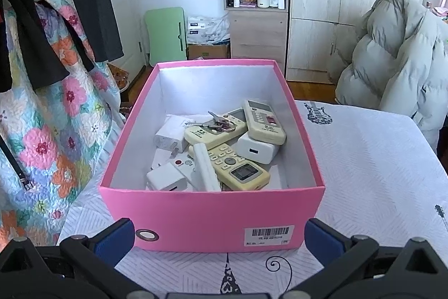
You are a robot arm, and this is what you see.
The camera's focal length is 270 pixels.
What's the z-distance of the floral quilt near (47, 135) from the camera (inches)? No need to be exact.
Looks like 30 inches.
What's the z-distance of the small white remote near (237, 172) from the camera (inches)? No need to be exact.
Looks like 14 inches.
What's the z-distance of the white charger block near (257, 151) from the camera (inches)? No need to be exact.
Looks like 14 inches.
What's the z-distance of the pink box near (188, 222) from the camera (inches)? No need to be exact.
Looks like 10 inches.
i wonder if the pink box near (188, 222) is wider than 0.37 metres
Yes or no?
No.
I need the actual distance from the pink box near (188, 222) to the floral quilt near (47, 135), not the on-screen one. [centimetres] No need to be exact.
77 centimetres
